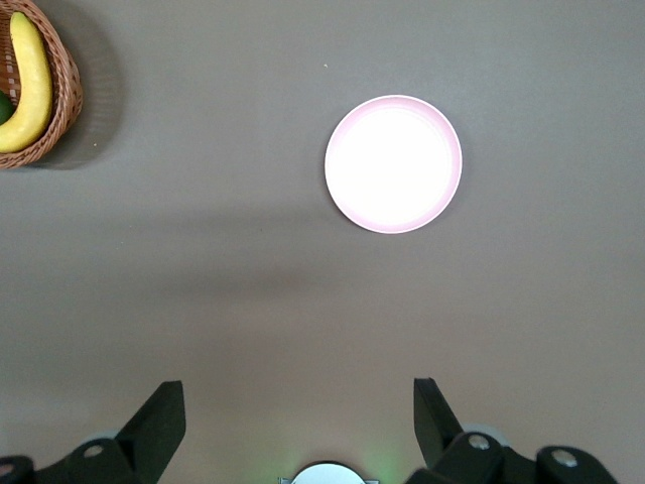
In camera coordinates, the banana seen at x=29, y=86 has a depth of 53 cm.
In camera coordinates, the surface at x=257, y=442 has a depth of 71 cm.
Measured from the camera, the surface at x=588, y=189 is 58 cm away.
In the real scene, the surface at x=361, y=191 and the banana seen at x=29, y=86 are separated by 48 cm, point to point.
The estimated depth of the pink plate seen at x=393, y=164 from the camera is 58 cm.
